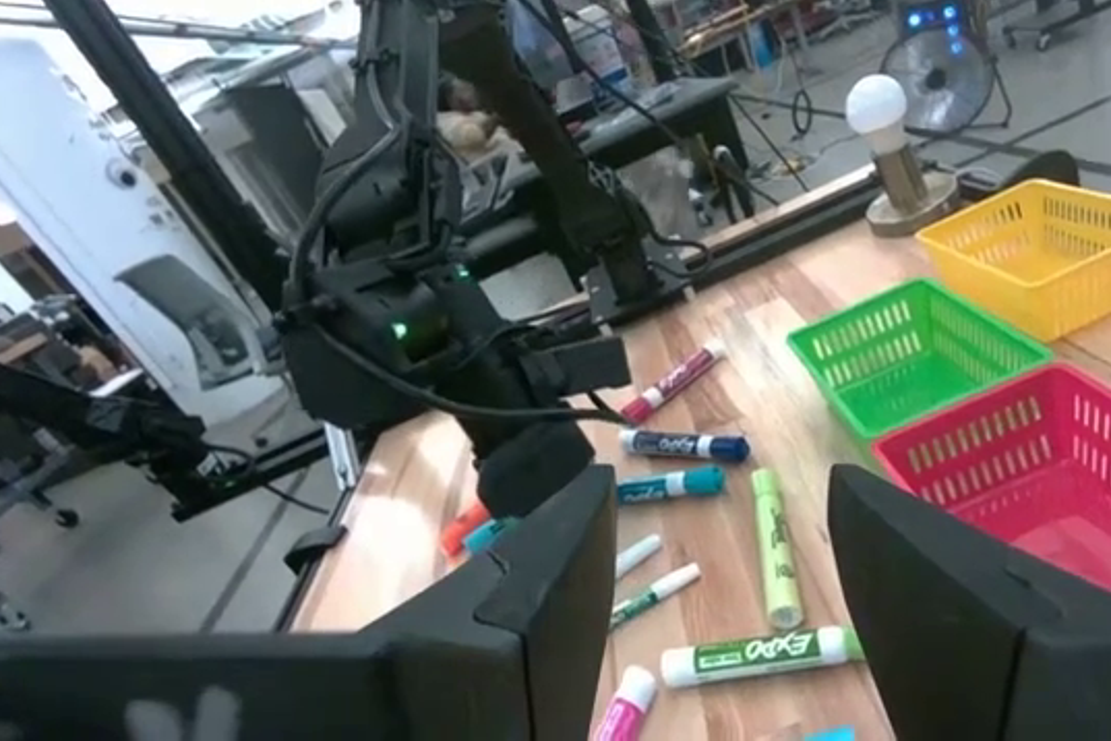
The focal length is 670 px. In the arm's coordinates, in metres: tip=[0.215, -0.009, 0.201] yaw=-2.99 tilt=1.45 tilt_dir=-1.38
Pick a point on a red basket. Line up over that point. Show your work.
Red basket: at (1070, 477)
Spot straight below the gripper: below the image
Offset right in the image ≈ 0.147 m
Offset up in the image ≈ 0.203 m
Image right, in the arm's axes = (cos(yaw), sin(yaw)) = (cos(-2.99), sin(-2.99)) = (-0.989, -0.151)
Image up, in the arm's axes = (-sin(yaw), cos(yaw)) = (0.151, -0.989)
Move = offset right × image right + offset up × image up = 0.147 × (-0.989, -0.151) + 0.203 × (0.151, -0.989) = (-0.115, -0.223) m
Target = tip + move = (0.215, -0.009) + (-0.115, -0.223) = (0.100, -0.232) m
Length of the move = √((-0.115)² + (-0.223)²) = 0.251 m
Lined up already (within 0.02 m)? 0.251 ≥ 0.02, so no
